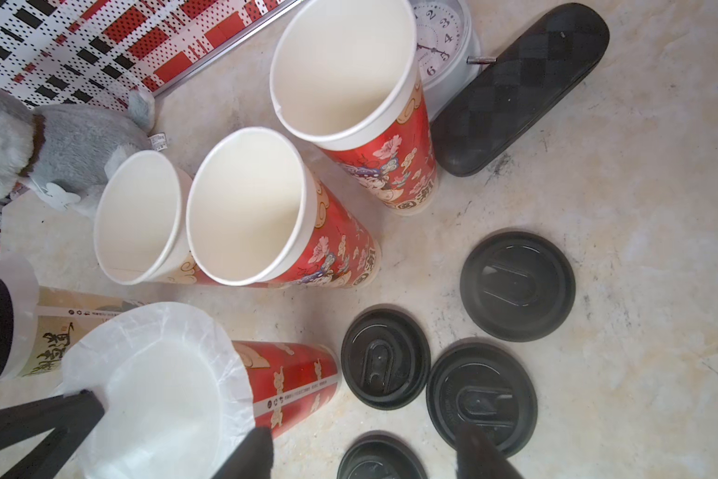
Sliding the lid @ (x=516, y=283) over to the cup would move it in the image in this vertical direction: up.
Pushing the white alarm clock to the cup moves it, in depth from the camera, closer
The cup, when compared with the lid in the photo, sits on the left.
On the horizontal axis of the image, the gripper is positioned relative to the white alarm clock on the left.
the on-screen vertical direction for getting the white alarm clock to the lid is down
